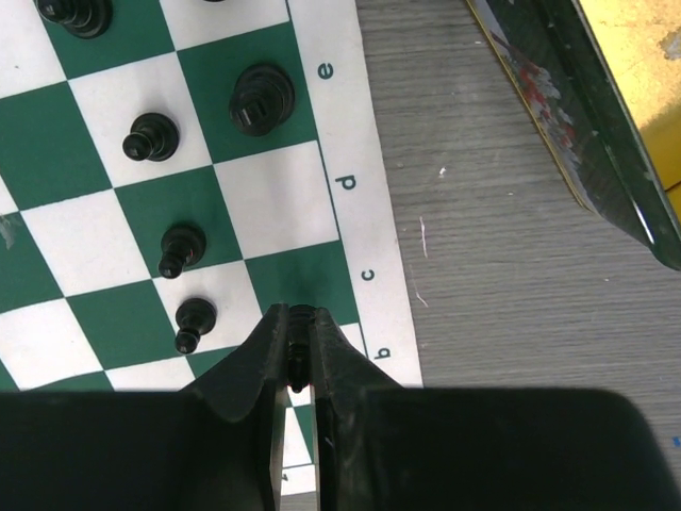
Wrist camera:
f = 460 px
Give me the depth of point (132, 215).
Point (132, 215) lies at roughly 162 millimeters from the camera.
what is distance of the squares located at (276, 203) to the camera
Relative to the camera, the squares located at (276, 203) sits at a depth of 164 millimeters.
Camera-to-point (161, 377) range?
Point (161, 377) lies at roughly 192 millimeters from the camera.
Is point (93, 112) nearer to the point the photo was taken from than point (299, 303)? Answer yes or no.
Yes
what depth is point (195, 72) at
From the lens, point (195, 72) is about 144 millimeters away.
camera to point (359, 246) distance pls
The depth of point (359, 246) is 172 millimeters.
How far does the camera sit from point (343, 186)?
Point (343, 186) lies at roughly 162 millimeters from the camera.
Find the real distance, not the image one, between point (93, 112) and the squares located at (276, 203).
A string stretched from point (93, 112) to the squares located at (276, 203) would measure 68 millimeters.
